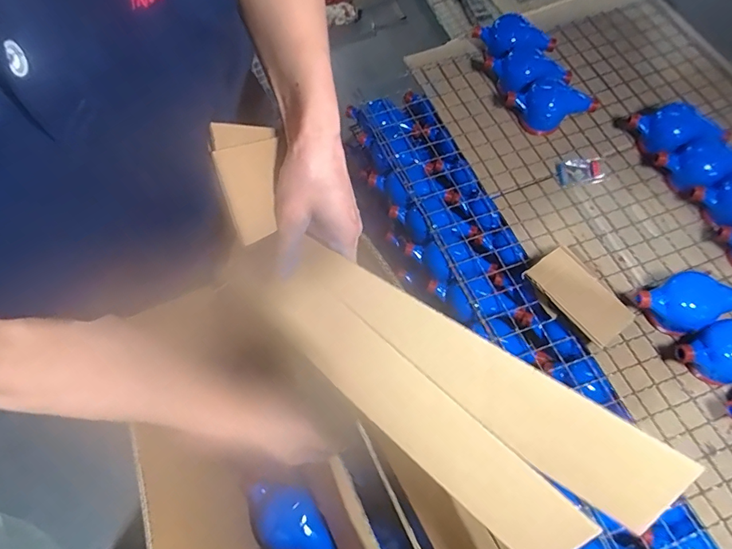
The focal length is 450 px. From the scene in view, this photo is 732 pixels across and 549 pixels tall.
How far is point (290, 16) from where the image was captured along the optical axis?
0.35m

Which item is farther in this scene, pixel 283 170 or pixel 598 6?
pixel 598 6

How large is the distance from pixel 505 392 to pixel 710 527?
0.46 metres

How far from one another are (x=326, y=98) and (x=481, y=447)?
302 millimetres

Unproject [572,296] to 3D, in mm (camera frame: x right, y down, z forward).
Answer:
(306, 33, 663)

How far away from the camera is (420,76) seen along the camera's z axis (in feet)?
3.03

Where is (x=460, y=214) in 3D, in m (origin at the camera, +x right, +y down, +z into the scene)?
(0.171, -0.108, 0.812)

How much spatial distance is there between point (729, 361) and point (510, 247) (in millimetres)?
336

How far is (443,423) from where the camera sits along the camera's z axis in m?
0.36

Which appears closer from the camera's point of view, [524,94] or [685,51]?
[524,94]

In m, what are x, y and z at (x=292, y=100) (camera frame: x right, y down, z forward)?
(-0.059, -0.141, 0.370)

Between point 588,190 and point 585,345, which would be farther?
point 588,190

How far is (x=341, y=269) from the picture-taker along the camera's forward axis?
0.38 metres

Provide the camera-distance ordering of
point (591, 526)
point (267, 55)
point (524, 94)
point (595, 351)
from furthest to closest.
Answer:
point (524, 94) → point (595, 351) → point (267, 55) → point (591, 526)

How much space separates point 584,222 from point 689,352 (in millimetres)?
270

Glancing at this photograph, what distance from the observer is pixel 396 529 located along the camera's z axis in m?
0.58

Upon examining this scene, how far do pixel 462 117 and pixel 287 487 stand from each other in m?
0.72

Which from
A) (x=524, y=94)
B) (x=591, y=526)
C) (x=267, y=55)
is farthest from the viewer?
(x=524, y=94)

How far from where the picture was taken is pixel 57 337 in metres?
0.34

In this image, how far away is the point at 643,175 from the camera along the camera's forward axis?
80.0cm

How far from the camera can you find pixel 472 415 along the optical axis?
349 mm

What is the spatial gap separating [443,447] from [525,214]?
20.94 inches

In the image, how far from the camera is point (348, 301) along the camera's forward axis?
38.4 cm
